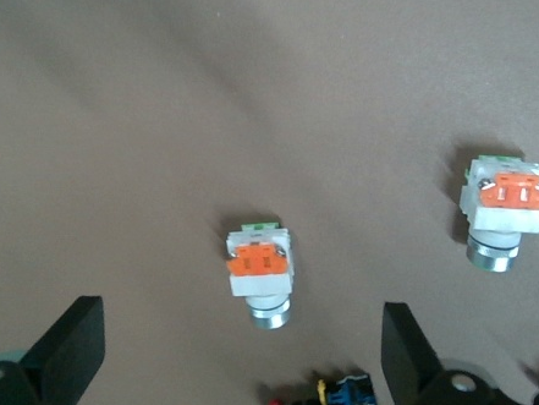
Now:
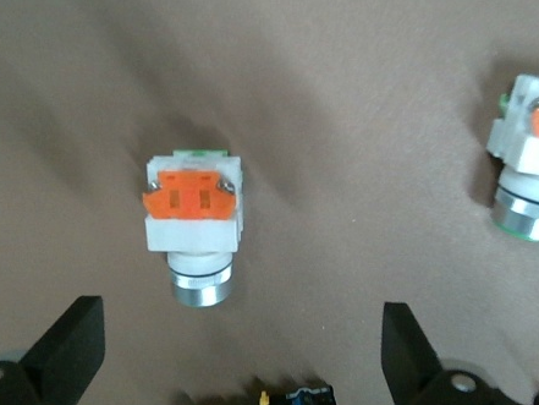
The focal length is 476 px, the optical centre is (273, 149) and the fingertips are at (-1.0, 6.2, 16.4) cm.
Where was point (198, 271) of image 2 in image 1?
[267, 306]
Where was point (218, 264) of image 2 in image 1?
[279, 301]
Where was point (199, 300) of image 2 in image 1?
[270, 324]
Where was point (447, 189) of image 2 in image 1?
[435, 235]
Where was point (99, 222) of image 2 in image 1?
[197, 275]
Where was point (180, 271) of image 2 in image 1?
[255, 307]
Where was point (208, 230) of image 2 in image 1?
[271, 281]
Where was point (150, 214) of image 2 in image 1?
[232, 273]
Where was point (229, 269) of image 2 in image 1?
[287, 302]
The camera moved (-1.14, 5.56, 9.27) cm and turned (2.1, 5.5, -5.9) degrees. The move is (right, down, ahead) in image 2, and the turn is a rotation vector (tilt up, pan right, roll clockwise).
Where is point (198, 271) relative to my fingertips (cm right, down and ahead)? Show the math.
Match in image 1: (267, 306)
Lens distortion: small
With the camera's turn undone = (267, 306) rotated by (-2.1, -5.5, 5.9) degrees = (203, 323)
Parallax in y = 323 − 271 = 52 px
Pixels from centre = 323 − 149 = 174 px
Depth = (focal length × move down − pixels from centre × move ahead) ÷ parallax = (476 × 5.56 − 174 × 9.27) ÷ 52 = (2646.56 − 1612.98) ÷ 52 = 1033.58 ÷ 52 = 19.9 cm
Right of the camera = (x − centre x) × depth ÷ focal length = (198 − 273) × 19.9 ÷ 476 = -3.1 cm
Down from the camera = (y − centre y) × depth ÷ focal length = (271 − 149) × 19.9 ÷ 476 = 5.1 cm
Offset = (right, down, depth) − fingertips = (-3.1, 5.1, 19.9) − (-1.0, 6.2, 16.4) = (-2.1, -1.1, 3.5) cm
Between the fingers? no
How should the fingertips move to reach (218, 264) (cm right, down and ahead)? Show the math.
Match in image 1: (279, 301)
Lens distortion: small
With the camera's turn undone = (279, 301) rotated by (-2.1, -5.5, 5.9) degrees = (216, 319)
Parallax in y = 319 − 264 = 55 px
Pixels from centre = 319 − 149 = 170 px
Depth = (focal length × move down − pixels from centre × move ahead) ÷ parallax = (476 × 5.56 − 170 × 9.27) ÷ 55 = (2646.56 − 1575.9) ÷ 55 = 1070.66 ÷ 55 = 19.5 cm
Right of the camera = (x − centre x) × depth ÷ focal length = (218 − 273) × 19.5 ÷ 476 = -2.3 cm
Down from the camera = (y − centre y) × depth ÷ focal length = (264 − 149) × 19.5 ÷ 476 = 4.7 cm
Offset = (right, down, depth) − fingertips = (-2.3, 4.7, 19.5) − (-1.0, 6.2, 16.4) = (-1.3, -1.5, 3.1) cm
Between the fingers? no
